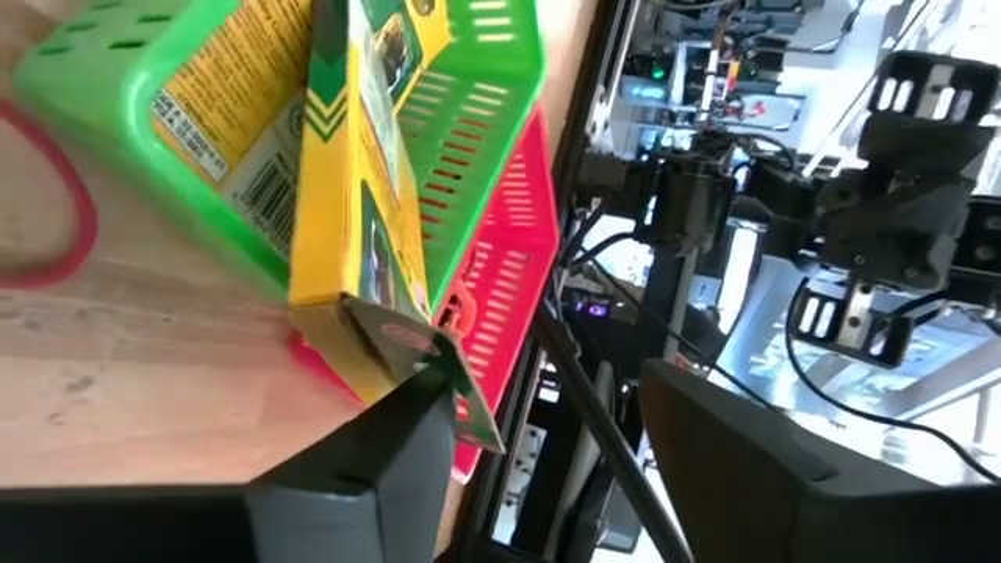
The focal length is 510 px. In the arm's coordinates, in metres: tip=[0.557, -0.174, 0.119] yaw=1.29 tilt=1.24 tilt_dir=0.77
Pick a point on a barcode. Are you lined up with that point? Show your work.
Barcode: at (269, 196)
Going straight down, the gripper lands at: (165, 248)
Gap right in the picture ≈ 0.019 m
Gap up in the picture ≈ 0.011 m
Picture right, in the arm's axes = (cos(yaw), sin(yaw)) = (cos(1.29), sin(1.29)) = (0.277, 0.961)
Picture up, in the arm's axes = (-sin(yaw), cos(yaw)) = (-0.961, 0.277)
Move = gap right × picture right + gap up × picture up = 0.019 × (0.277, 0.961) + 0.011 × (-0.961, 0.277) = (-0.005, 0.021) m
New position = tip + move = (0.557, -0.174) + (-0.005, 0.021) = (0.552, -0.153) m
Distance to move = √((-0.005)² + 0.021²) = 0.022 m
Lined up (within 0.02 m)? 0.022 ≥ 0.02, so no
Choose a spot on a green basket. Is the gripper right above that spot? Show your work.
Green basket: at (471, 100)
Going straight down, the gripper lands at: (165, 248)
Gap right in the picture ≈ 0.119 m
Gap up in the picture ≈ -0.008 m, ignoring height (the point only appears above the landing spot because of the viewpoint)
Picture right, in the arm's axes = (cos(yaw), sin(yaw)) = (cos(1.29), sin(1.29)) = (0.277, 0.961)
Picture up, in the arm's axes = (-sin(yaw), cos(yaw)) = (-0.961, 0.277)
Move = gap right × picture right + gap up × picture up = 0.119 × (0.277, 0.961) + (-0.008) × (-0.961, 0.277) = (0.041, 0.112) m
New position = tip + move = (0.557, -0.174) + (0.041, 0.112) = (0.598, -0.062) m
Distance to move = √(0.041² + 0.112²) = 0.119 m
Lined up (within 0.02 m)? 0.119 ≥ 0.02, so no
